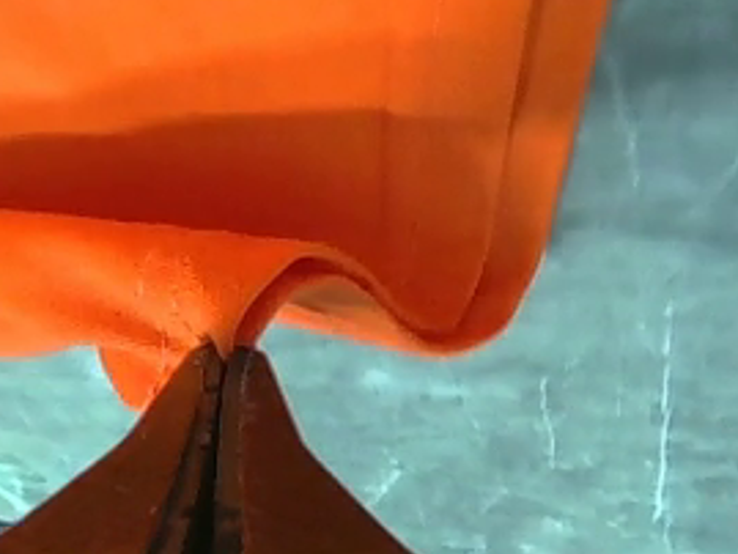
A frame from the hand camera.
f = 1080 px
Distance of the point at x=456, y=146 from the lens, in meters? 0.157 meters
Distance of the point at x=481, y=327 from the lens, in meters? 0.188 meters
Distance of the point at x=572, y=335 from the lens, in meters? 0.201 meters
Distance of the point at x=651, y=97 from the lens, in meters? 0.149 meters
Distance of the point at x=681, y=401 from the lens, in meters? 0.213 meters
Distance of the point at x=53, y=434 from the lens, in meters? 0.289 meters
